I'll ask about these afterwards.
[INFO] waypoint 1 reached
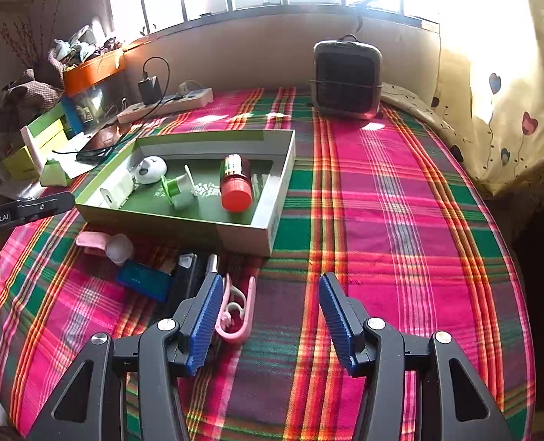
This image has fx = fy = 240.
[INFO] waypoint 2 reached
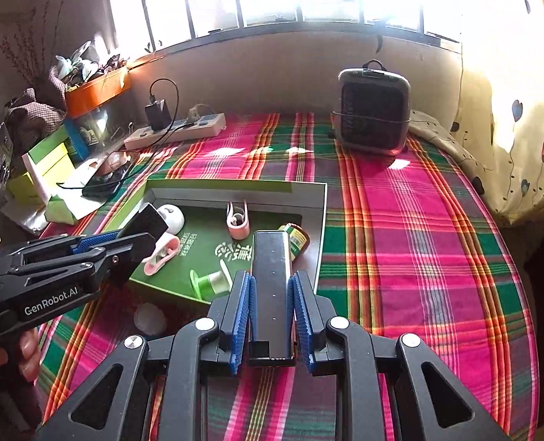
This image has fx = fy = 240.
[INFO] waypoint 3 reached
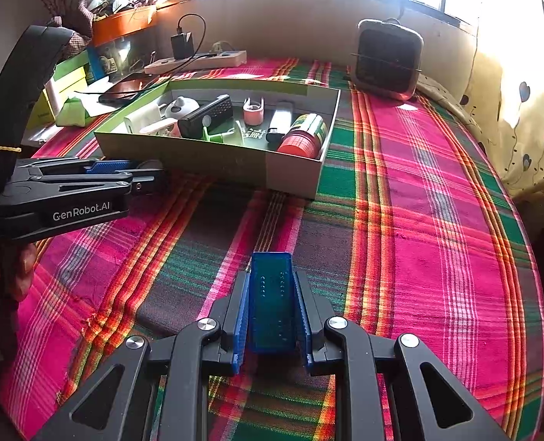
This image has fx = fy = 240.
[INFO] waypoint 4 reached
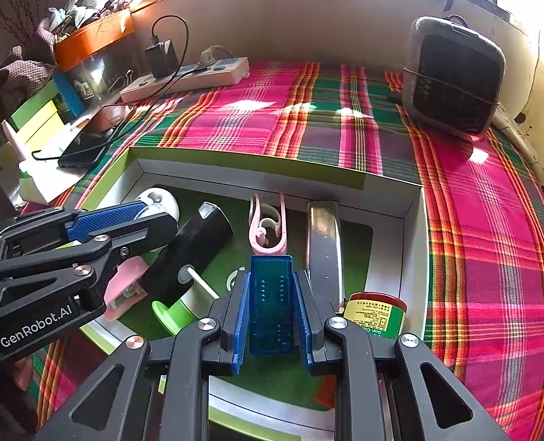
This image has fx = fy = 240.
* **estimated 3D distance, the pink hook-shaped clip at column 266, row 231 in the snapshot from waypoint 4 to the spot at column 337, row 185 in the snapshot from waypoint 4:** 5 centimetres
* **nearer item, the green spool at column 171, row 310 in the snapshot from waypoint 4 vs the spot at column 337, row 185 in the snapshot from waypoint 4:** The green spool at column 171, row 310 in the snapshot from waypoint 4
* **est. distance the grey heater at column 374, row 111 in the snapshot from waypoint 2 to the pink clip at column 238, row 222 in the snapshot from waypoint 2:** 25 centimetres
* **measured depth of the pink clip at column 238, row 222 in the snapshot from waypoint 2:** 25 centimetres
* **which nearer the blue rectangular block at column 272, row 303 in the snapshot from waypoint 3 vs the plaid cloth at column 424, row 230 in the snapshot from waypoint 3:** The blue rectangular block
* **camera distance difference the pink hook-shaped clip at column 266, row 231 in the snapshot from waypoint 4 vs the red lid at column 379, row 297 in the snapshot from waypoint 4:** 5 centimetres
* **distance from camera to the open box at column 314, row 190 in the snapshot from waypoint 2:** 25 centimetres
